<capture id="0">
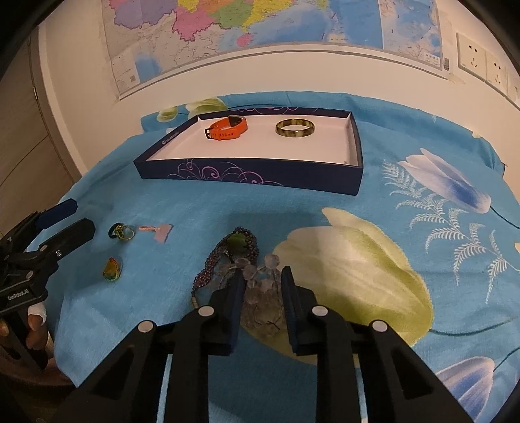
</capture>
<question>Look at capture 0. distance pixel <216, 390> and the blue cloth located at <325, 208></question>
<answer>16.0 cm.</answer>
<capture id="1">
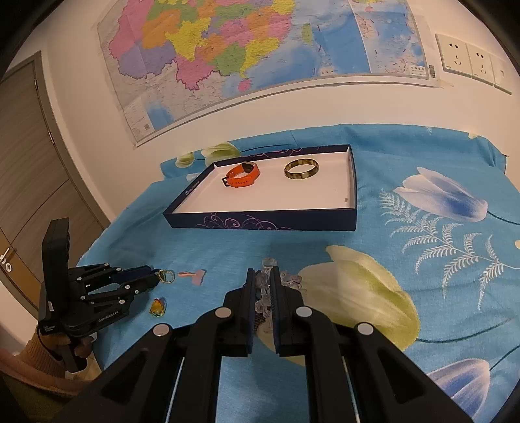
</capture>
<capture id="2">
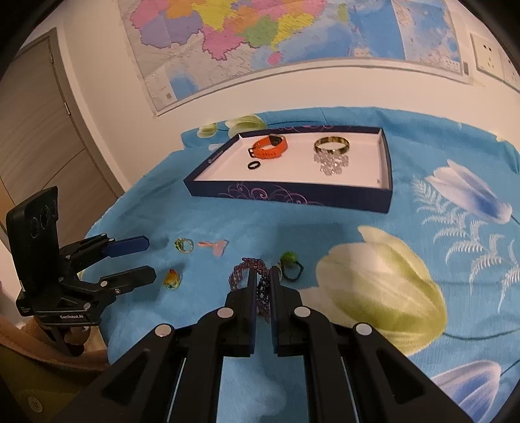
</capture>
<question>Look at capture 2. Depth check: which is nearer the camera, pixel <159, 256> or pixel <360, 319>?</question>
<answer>Pixel <360, 319>.</answer>
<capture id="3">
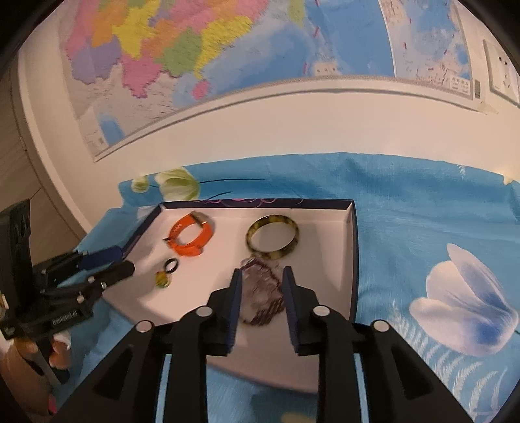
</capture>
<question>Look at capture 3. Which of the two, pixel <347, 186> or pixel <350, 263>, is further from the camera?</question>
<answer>Pixel <347, 186>.</answer>
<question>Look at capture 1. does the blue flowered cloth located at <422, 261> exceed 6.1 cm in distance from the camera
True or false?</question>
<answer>True.</answer>
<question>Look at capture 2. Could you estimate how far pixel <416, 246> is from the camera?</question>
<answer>14.3 cm.</answer>
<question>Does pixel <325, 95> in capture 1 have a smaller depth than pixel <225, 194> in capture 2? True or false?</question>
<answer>False.</answer>
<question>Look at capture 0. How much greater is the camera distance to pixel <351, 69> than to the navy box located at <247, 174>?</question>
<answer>6.9 cm.</answer>
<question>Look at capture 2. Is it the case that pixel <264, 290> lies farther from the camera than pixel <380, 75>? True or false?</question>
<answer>False.</answer>
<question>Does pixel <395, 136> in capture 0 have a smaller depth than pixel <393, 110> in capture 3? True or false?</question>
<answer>False.</answer>
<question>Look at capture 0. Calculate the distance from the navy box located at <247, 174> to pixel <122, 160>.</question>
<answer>33.9 cm.</answer>
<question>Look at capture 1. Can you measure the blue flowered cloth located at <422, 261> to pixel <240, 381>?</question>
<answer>19.6 cm.</answer>
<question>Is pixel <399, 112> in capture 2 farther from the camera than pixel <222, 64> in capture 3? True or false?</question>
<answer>True.</answer>
